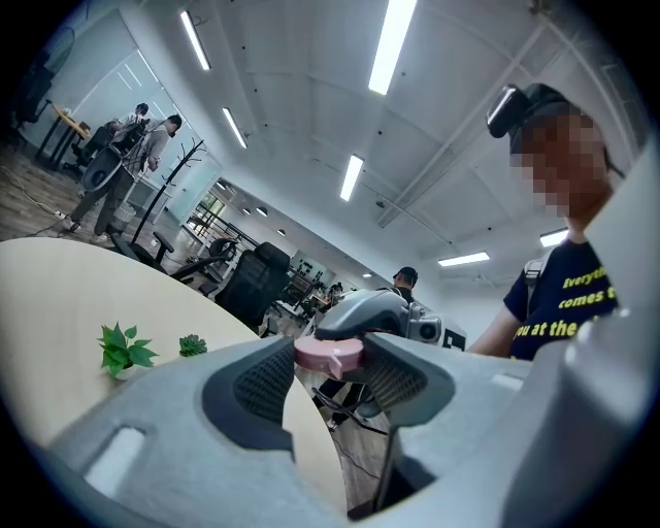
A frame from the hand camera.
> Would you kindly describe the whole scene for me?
A wide-angle view shows grey gripper jaws holding a small round pink object beside a pale table with two small green plants. A person in a dark cap and a navy shirt with yellow lettering stands on the right, their face pixelated. Behind them is an open office with black chairs, a coat stand and a few other people.
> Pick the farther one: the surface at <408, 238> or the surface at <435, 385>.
the surface at <408, 238>
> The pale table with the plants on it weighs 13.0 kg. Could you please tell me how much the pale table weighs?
13.0 kg
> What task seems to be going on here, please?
Gripping a small pink object
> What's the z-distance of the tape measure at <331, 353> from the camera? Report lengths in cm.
about 8 cm
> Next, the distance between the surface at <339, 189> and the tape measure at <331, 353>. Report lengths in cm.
about 464 cm
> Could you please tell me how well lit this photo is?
The room is evenly lit by long ceiling lights, though the outer corners of the image are black.
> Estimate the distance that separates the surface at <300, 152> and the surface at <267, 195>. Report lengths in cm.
about 155 cm
